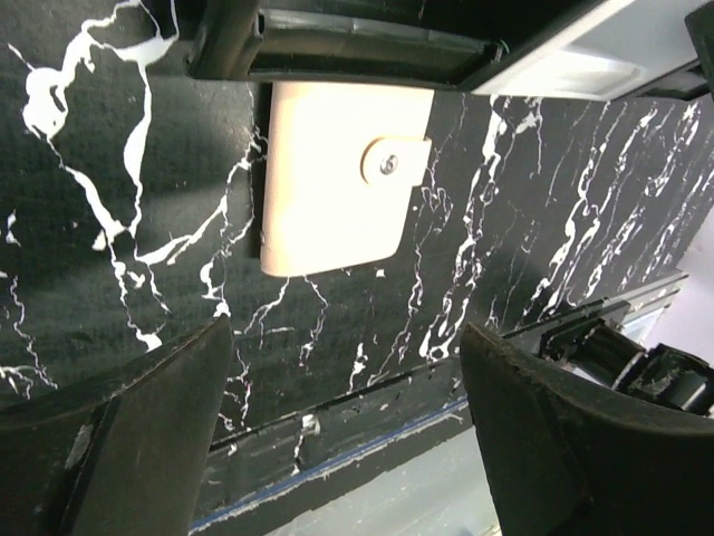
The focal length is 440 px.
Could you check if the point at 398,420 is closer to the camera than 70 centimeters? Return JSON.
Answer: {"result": true}
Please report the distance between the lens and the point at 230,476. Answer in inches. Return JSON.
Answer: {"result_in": 11.0}
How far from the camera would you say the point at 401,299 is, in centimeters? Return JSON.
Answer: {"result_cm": 28.6}
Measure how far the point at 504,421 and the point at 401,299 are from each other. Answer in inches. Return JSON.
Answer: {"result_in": 7.2}
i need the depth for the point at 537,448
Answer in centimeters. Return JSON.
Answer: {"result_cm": 8.6}
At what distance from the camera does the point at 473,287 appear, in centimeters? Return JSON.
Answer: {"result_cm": 33.2}
